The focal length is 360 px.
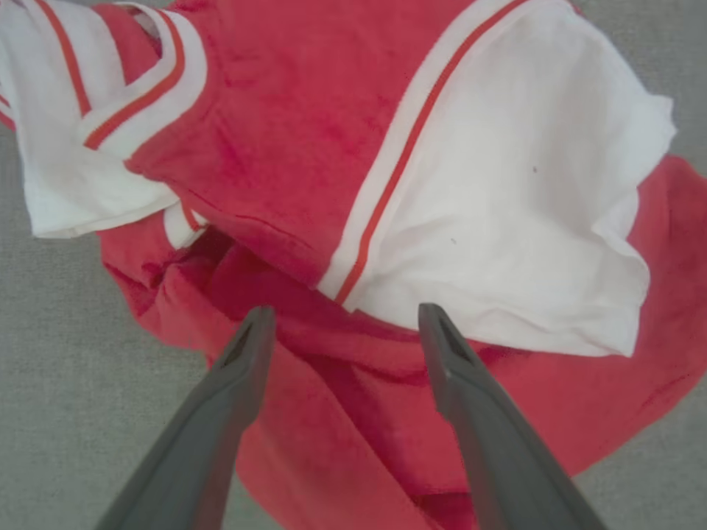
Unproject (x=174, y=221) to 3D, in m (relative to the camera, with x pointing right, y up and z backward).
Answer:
(-0.071, 0.017, -0.142)

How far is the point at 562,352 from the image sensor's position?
157 mm

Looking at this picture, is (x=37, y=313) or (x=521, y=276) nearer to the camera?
(x=521, y=276)

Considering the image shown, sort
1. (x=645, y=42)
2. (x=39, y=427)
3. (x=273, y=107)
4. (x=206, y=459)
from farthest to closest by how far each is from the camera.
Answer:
(x=645, y=42) > (x=39, y=427) > (x=273, y=107) > (x=206, y=459)

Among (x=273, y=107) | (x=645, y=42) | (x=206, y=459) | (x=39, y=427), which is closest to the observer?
(x=206, y=459)

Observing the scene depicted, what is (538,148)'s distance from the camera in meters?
0.15

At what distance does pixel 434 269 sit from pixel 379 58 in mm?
90

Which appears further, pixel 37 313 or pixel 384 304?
pixel 37 313

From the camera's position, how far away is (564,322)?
0.495ft

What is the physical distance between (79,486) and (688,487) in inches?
11.92

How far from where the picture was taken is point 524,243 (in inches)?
5.94

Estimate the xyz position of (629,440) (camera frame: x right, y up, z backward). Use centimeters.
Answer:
(13.5, -8.6, -17.5)

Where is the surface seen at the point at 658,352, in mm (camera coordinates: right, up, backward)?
(141, -41, -165)

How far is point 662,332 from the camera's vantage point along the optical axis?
165mm

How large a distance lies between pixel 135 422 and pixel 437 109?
201mm

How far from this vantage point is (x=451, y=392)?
0.08m

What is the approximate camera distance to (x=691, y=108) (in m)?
0.20

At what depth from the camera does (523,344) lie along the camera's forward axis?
0.16m

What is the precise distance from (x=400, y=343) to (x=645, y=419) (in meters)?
0.13

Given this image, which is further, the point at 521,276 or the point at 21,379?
the point at 21,379

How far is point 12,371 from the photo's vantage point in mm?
179

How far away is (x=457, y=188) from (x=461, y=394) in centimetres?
10.0
